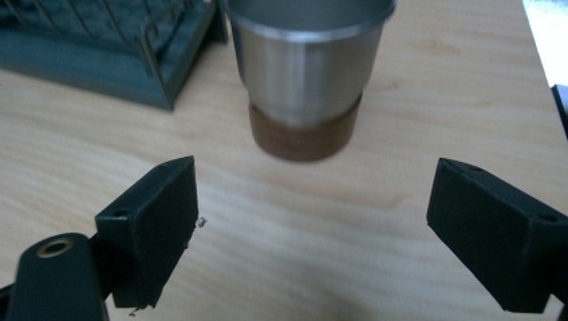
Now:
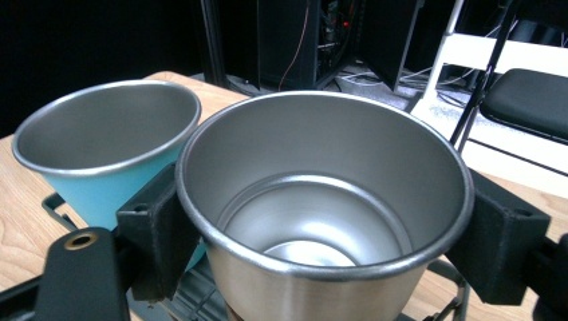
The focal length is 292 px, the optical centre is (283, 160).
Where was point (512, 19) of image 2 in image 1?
out of view
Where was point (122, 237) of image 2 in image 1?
on the gripper
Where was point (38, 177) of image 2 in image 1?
out of view
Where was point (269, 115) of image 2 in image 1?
out of view
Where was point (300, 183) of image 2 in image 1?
out of view
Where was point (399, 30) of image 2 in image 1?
out of view
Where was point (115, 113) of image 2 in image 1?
out of view
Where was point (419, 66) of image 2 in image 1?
out of view
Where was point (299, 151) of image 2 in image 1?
out of view
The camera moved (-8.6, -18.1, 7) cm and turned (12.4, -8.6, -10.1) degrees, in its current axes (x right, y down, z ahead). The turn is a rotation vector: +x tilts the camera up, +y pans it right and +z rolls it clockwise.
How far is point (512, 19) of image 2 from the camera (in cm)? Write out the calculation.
Same point in image 1: out of view, so can't triangulate
Depth by eye: about 70.8 cm
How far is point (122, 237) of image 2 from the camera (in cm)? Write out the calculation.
Same point in image 1: it moves with the camera, so can't triangulate
Depth by eye: about 6.5 cm
